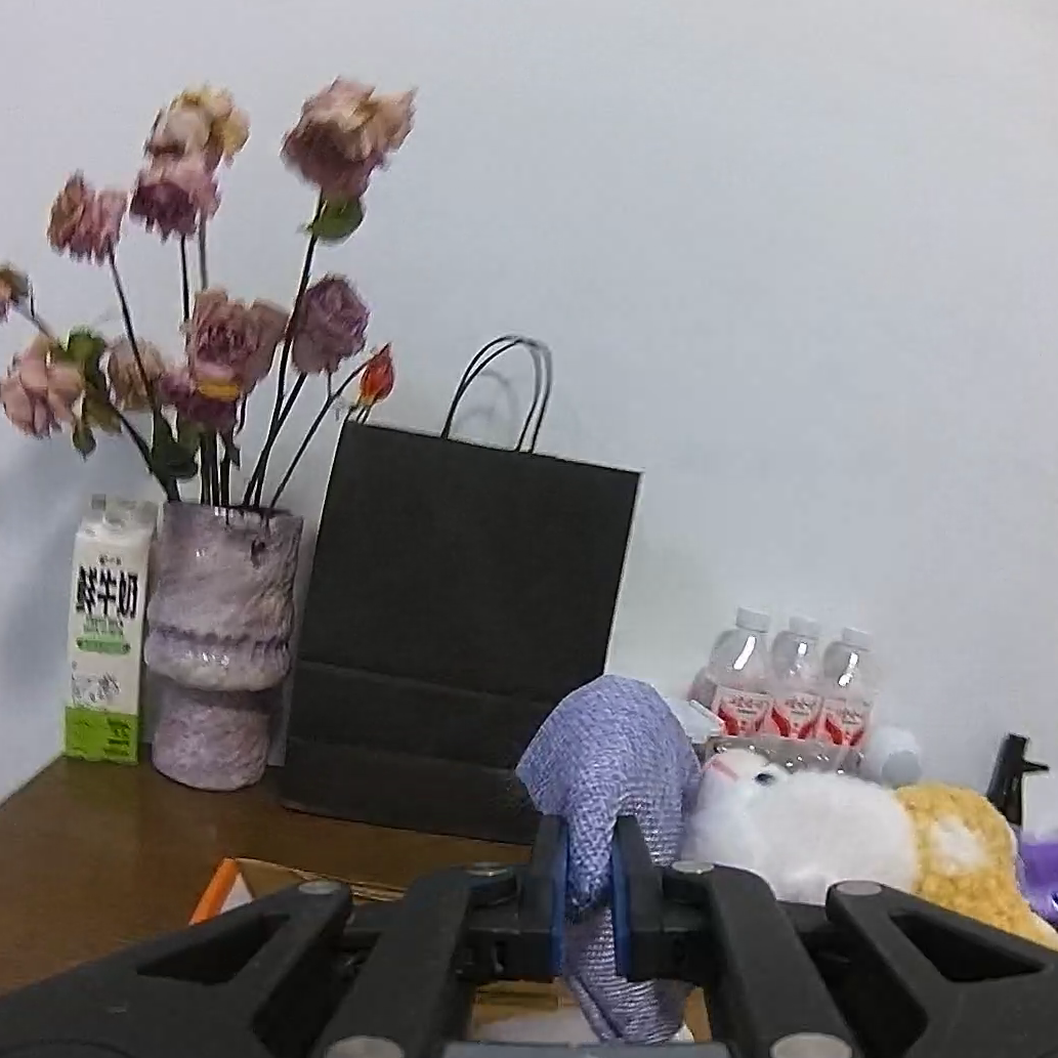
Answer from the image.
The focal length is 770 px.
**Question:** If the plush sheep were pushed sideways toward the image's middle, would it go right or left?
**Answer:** left

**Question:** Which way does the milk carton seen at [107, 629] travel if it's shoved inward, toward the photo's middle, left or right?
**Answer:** right

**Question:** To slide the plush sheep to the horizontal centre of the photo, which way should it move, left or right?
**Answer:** left

